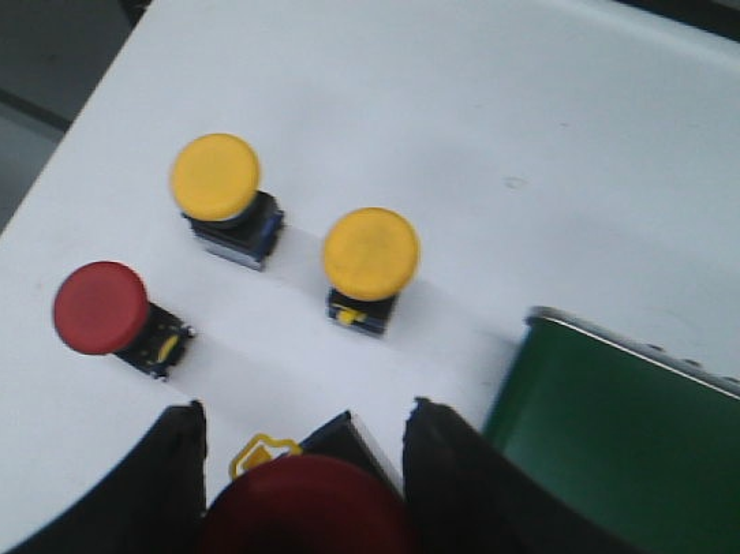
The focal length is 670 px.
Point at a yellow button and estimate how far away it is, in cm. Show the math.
Position in the image: (216, 171)
Edges: (171, 177), (258, 177)
Size in the image = 258 - 171 = 87 px
Actual size ~ 3.6 cm
Distance from the camera = focal length * actual size / size in the image = 670 * 3.6 / 87 = 27.7 cm
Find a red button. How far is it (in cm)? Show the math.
Position in the image: (101, 303)
Edges: (53, 308), (148, 308)
Size in the image = 148 - 53 = 95 px
Actual size ~ 3.8 cm
Distance from the camera = focal length * actual size / size in the image = 670 * 3.8 / 95 = 26.8 cm
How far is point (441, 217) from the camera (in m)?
0.34
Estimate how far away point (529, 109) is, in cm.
35.0
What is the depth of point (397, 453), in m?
0.31
